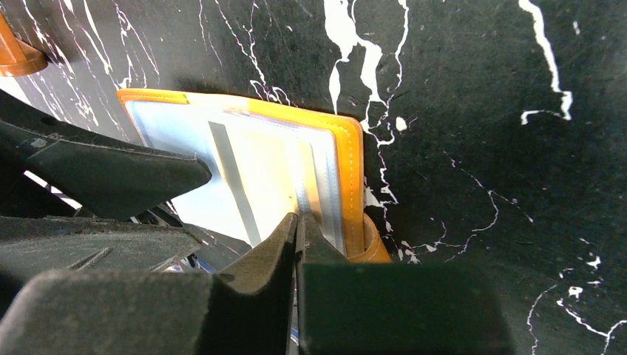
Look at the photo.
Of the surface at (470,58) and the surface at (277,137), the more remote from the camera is the surface at (277,137).
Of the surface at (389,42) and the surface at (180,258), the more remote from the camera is the surface at (180,258).
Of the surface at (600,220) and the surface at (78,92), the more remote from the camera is the surface at (78,92).
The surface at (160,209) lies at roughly 333 mm from the camera.
